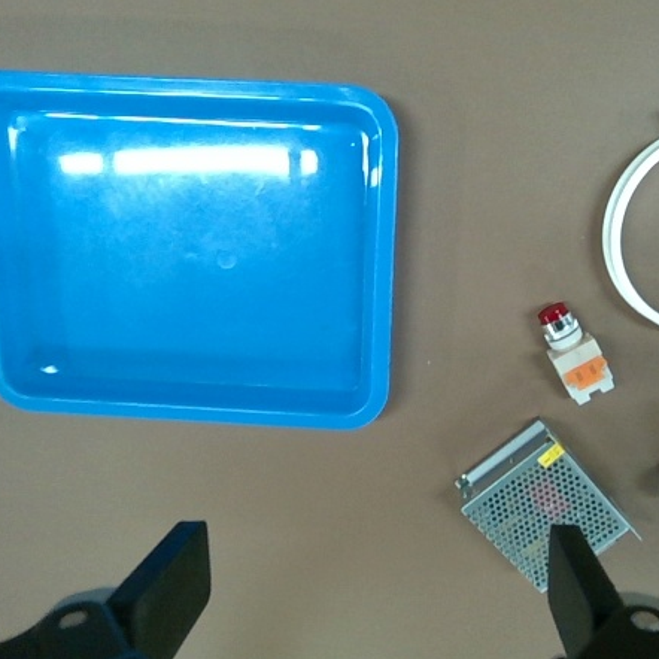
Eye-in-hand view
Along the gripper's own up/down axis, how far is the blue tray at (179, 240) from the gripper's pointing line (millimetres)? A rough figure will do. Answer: up: 114
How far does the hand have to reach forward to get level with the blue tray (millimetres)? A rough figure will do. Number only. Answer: 315
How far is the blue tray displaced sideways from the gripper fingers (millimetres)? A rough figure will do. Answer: left: 181
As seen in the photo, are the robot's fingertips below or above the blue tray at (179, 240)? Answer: below
